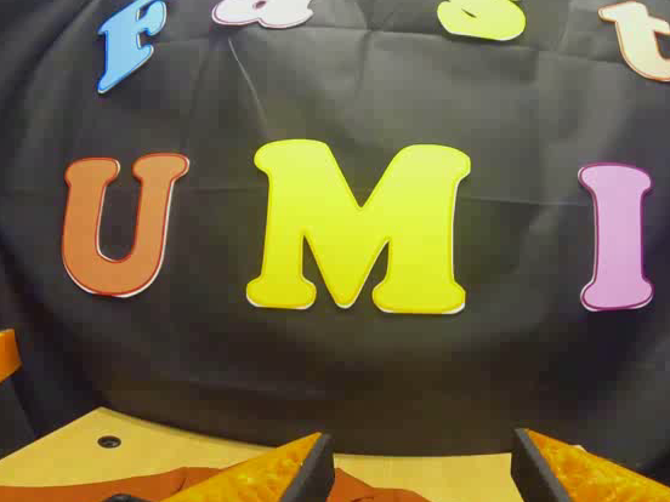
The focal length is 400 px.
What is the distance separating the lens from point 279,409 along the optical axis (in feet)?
2.27

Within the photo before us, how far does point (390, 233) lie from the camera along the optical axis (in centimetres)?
63.7

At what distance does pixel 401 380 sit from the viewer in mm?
651

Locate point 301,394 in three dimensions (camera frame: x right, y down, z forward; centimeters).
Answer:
(-7.2, 29.9, 68.1)

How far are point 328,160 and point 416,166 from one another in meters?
0.15

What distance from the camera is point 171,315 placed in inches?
27.06

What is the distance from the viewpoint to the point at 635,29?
1.814ft

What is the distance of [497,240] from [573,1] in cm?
67.8

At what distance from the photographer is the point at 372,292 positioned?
0.65m

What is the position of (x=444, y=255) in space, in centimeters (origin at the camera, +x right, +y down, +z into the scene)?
(18.1, 0.8, 62.6)

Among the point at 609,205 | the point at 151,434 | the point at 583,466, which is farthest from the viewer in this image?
the point at 151,434

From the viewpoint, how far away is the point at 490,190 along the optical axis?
2.038ft

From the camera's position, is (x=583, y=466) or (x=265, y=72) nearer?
(x=583, y=466)

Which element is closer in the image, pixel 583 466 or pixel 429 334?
pixel 583 466

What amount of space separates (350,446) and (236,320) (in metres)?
0.36

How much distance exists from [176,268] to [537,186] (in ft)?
2.21

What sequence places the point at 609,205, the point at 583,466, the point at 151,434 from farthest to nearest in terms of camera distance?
the point at 151,434 > the point at 609,205 > the point at 583,466

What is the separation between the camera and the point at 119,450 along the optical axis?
642mm

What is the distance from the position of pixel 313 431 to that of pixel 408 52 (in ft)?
2.76

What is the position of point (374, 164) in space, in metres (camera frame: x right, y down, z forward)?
(0.063, -0.166, 0.642)

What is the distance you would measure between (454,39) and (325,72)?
25.8cm

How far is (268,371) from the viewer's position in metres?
0.68
